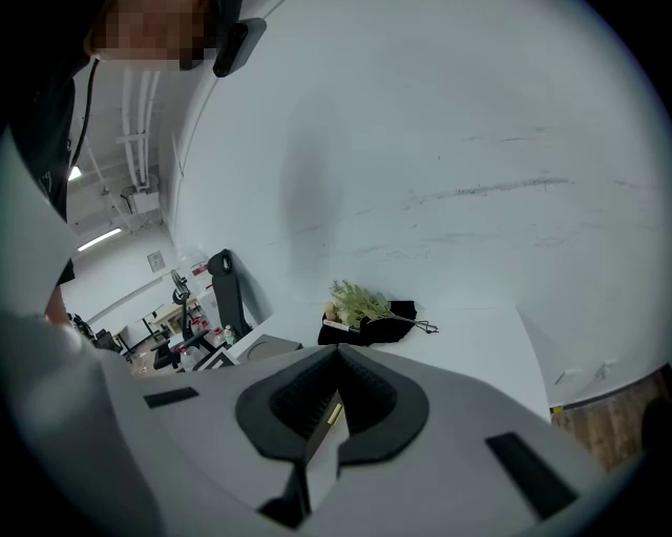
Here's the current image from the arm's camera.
Estimate the distance between the camera and the surface at (424,160). Use inches. No need to be exact. -> 11 in
Estimate how far from the lens the surface at (237,313) is. Use inches. No need to be exact. -> 37 in
In this picture, how far from the camera is the surface at (276,192), in inches? No need to be exact. -> 22 in
How far do you reckon the surface at (365,227) is from the surface at (238,301), in inches? No need to be exact. -> 37 in
